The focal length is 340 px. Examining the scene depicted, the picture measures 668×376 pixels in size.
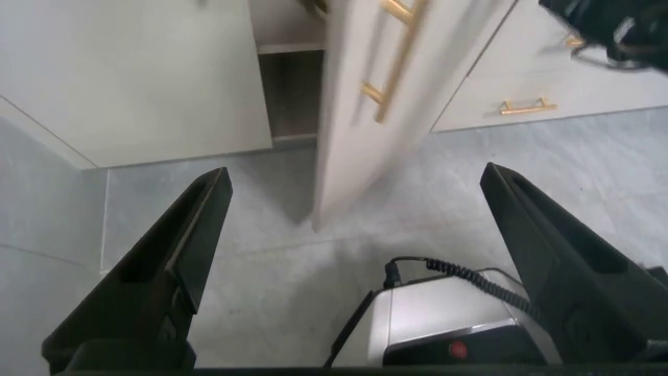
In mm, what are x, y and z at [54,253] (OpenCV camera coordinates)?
(-531, 114, 644)

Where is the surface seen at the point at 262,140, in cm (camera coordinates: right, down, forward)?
(-15.9, -12.0, 77.4)

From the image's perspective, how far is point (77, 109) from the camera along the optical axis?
565 millimetres

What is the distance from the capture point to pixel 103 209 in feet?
2.707

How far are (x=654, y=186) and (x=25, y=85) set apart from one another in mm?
1510

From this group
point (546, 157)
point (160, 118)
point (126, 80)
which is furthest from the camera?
point (546, 157)

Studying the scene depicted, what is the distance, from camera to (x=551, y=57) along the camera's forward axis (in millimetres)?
676

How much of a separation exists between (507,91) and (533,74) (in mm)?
61

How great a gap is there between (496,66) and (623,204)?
0.663 meters

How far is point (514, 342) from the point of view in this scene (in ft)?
1.891

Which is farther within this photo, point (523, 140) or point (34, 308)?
point (523, 140)

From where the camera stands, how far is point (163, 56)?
497 mm

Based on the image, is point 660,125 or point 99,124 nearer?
point 99,124

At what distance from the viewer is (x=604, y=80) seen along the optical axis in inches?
31.70

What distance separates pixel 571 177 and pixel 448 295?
674 mm

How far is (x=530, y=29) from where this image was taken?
587mm

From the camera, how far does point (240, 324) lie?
0.769m

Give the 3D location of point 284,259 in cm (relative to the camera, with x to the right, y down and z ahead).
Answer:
(-11.8, 16.3, 83.9)

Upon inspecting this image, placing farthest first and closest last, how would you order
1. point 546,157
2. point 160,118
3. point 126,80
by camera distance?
point 546,157
point 160,118
point 126,80

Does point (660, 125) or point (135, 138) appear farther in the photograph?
point (660, 125)

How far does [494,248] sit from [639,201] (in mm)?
493

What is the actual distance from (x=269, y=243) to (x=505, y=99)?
2.193 feet

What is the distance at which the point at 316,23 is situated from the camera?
0.597 meters
